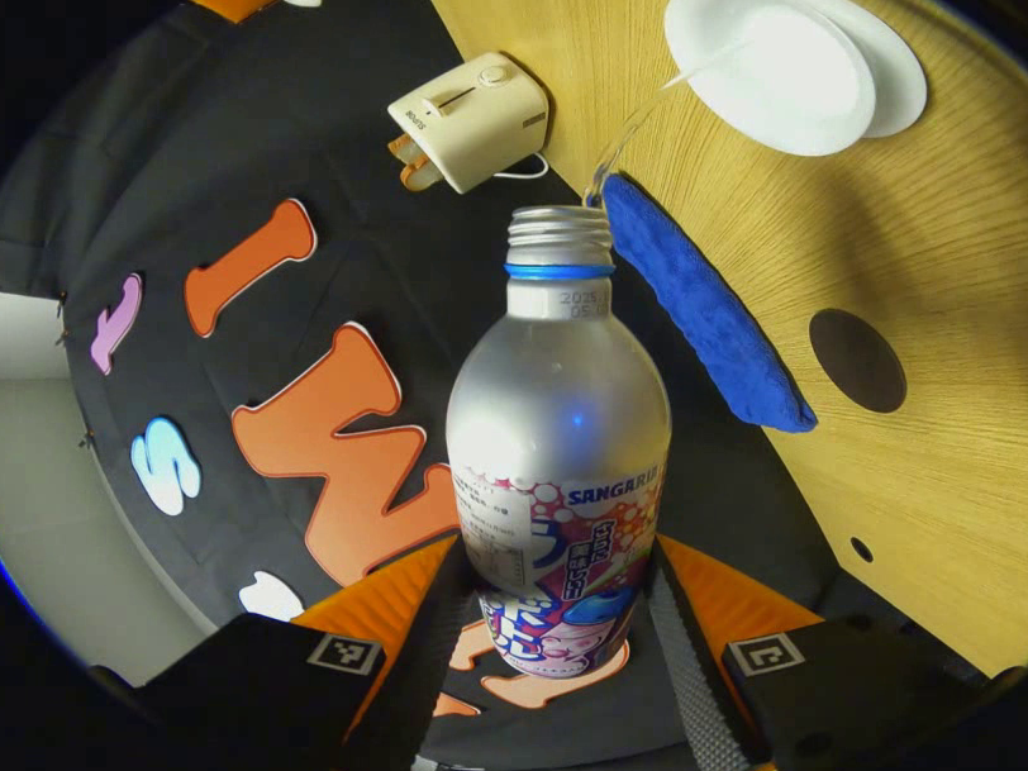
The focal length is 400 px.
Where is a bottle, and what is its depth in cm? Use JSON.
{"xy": [560, 405], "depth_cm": 8.8}
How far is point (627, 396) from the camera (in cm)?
9.3
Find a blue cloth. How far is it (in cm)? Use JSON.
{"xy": [684, 269], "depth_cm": 35.7}
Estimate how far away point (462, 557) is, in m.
0.129
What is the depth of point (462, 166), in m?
0.390
